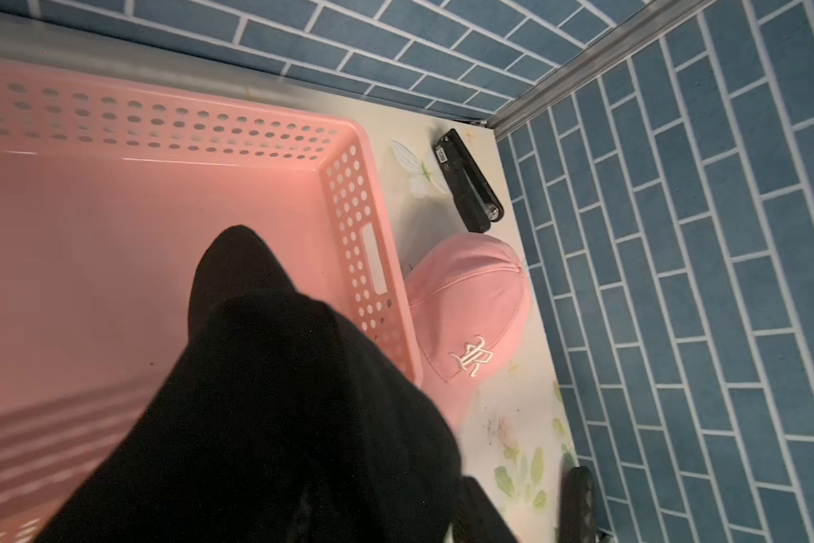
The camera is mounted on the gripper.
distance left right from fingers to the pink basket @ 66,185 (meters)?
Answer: 0.246 left
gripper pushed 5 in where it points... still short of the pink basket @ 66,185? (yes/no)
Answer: Yes
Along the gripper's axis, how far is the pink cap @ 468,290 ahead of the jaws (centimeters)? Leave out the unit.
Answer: 27.9
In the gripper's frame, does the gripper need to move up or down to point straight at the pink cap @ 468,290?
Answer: down
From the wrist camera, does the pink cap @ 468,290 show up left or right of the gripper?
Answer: right
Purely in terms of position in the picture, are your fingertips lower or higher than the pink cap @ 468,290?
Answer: Lower
